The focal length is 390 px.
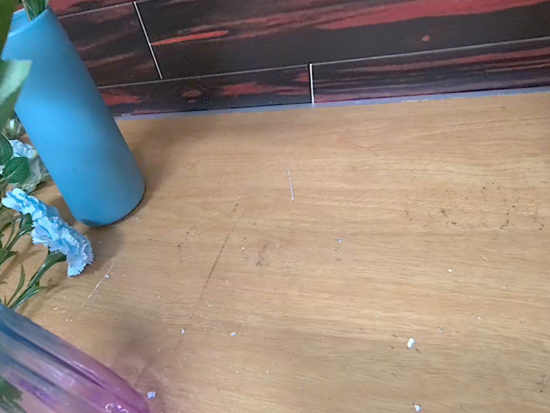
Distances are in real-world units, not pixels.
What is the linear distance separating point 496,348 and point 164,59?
50.7 cm

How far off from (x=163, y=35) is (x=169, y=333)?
15.72 inches

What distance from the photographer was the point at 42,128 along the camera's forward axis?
0.359m

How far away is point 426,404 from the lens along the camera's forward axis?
0.285 metres

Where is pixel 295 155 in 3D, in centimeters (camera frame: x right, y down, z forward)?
(2.0, -5.6, 48.4)

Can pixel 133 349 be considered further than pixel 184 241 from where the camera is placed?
No

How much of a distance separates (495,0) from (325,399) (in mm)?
419

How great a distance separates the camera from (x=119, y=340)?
333mm

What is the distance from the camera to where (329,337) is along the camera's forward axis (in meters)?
0.322

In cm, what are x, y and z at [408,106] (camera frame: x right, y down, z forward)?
(15.1, -10.9, 51.1)

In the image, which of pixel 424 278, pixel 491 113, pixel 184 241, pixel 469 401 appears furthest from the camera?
pixel 491 113

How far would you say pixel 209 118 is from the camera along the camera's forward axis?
56.9cm

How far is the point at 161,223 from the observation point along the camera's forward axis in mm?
431

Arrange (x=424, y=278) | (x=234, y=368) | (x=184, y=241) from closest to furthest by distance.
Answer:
1. (x=234, y=368)
2. (x=424, y=278)
3. (x=184, y=241)

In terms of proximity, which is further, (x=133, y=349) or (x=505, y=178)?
(x=505, y=178)

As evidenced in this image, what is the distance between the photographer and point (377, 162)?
1.502ft

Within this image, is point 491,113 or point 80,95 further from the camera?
point 491,113

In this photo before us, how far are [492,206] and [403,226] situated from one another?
0.254 ft

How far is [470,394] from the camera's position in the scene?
28.7 cm

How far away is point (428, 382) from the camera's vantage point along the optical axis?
0.965ft

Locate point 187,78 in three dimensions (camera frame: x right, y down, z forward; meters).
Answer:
(-0.136, -0.181, 0.579)

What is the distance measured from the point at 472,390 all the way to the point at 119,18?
1.866 feet

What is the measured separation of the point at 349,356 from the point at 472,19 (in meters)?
0.374
